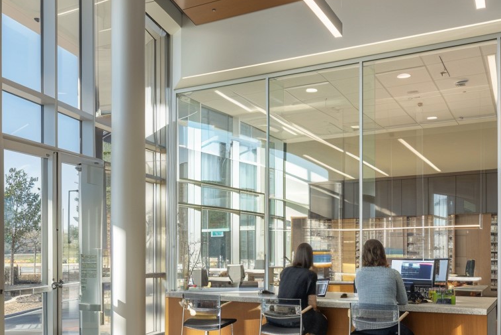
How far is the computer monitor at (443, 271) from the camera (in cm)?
611.3
